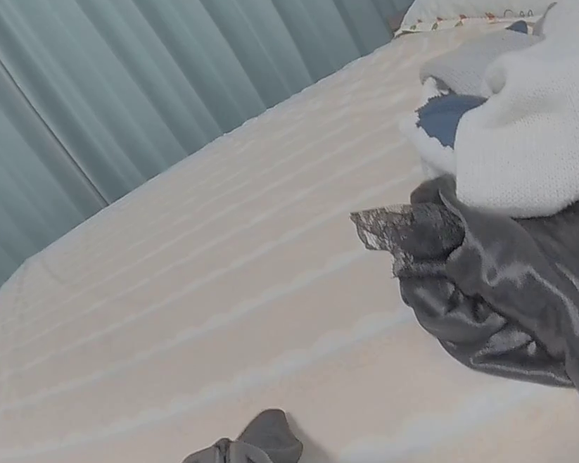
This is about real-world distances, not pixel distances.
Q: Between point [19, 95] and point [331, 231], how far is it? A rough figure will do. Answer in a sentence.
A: Between point [331, 231] and point [19, 95], the distance is 1554 millimetres.
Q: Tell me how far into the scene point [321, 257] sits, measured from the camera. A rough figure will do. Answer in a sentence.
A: The distance from the camera to point [321, 257] is 306 millimetres.
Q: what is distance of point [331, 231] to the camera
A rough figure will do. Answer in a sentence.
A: Point [331, 231] appears at a camera distance of 333 millimetres.
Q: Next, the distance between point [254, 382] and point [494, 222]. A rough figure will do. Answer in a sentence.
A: Point [254, 382] and point [494, 222] are 166 millimetres apart.
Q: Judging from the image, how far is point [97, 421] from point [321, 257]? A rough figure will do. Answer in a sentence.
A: Measured in 3D, the distance from point [97, 421] to point [321, 257] is 236 millimetres.
